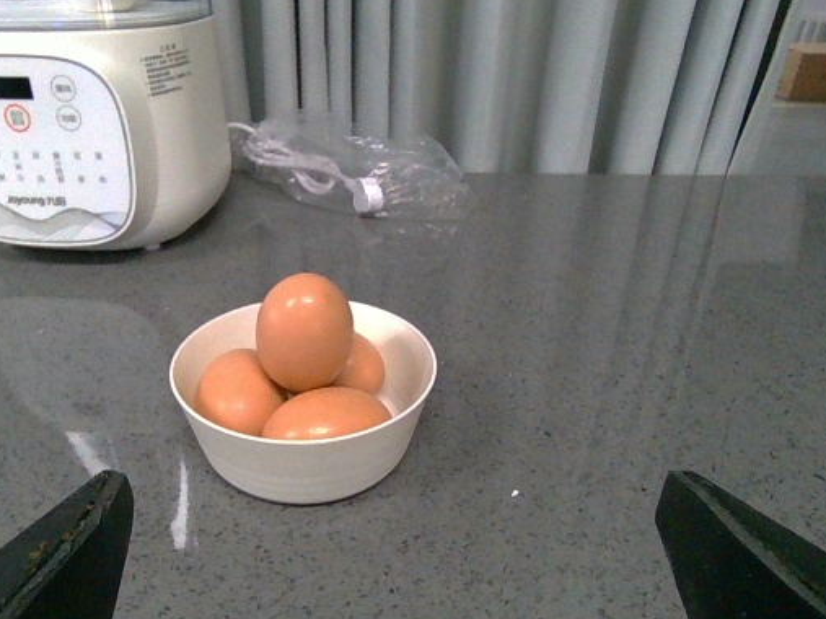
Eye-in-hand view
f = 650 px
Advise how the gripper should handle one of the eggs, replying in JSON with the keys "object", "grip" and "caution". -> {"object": "egg", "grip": "gentle, with light even pressure on both sides", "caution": "the shell cracks easily, so move slowly and do not squeeze or drop it"}
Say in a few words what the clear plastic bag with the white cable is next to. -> The white kitchen appliance.
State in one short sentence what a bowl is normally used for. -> A bowl is normally used to hold or serve food.
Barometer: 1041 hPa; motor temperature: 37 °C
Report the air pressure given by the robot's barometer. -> The barometer reads 1041 hPa.
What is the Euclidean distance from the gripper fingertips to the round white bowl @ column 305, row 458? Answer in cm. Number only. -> 15.1
